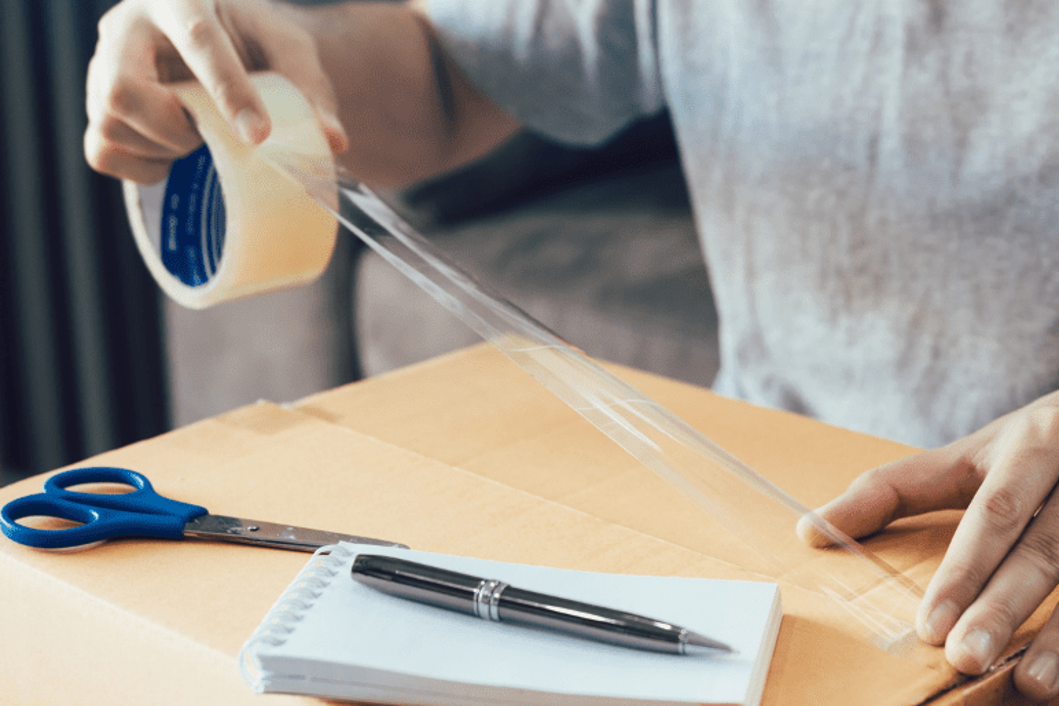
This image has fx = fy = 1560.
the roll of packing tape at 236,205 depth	72.2 centimeters
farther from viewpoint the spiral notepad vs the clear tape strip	the clear tape strip
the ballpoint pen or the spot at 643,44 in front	the ballpoint pen
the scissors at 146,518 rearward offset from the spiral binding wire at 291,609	7.7 centimeters
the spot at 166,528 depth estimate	57.9 centimeters
